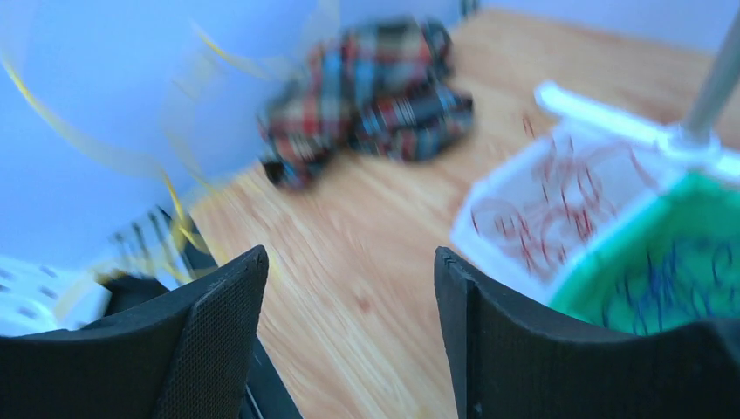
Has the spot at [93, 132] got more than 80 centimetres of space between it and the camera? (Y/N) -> N
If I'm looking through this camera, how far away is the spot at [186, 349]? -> 8.0 centimetres
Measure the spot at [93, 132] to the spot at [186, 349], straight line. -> 57.6 centimetres
